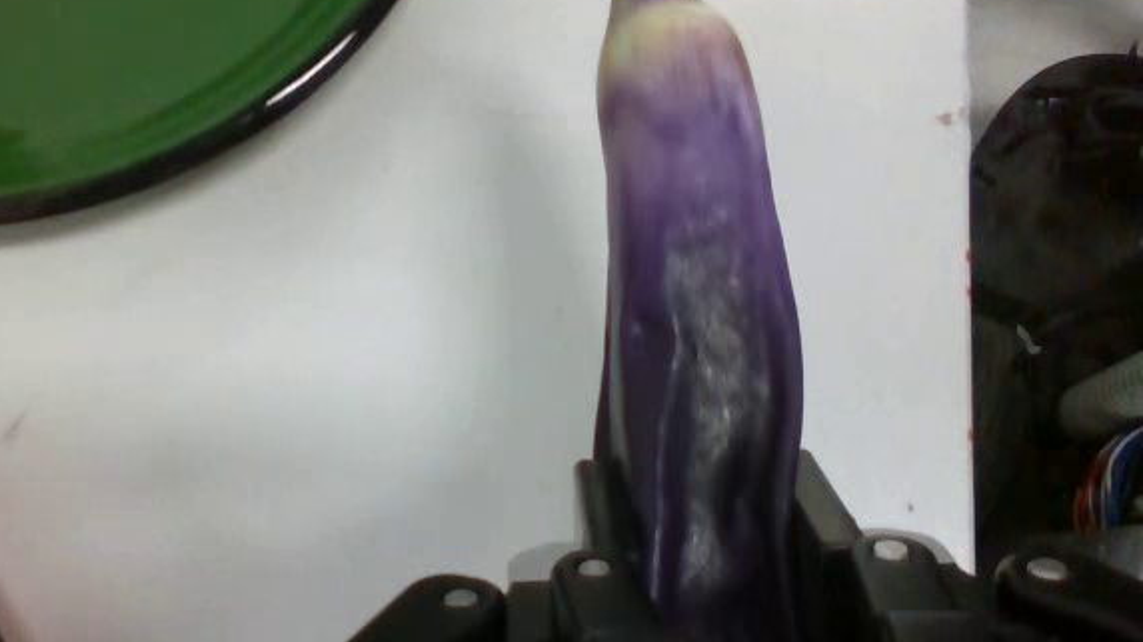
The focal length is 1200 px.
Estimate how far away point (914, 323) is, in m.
0.259
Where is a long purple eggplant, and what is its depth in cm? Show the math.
Pixel: (700, 381)
Edges: (609, 312), (794, 305)
Span in pixels = √((794 - 609)² + (312 - 305)²) = 185 px
Real span ≈ 2.6 cm
Depth = focal length × real span / span in pixels = 1200 × 2.6 / 185 = 16.9 cm
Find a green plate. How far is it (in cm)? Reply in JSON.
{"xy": [66, 55], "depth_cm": 27.3}
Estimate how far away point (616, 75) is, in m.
0.177
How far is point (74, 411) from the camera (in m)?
0.261
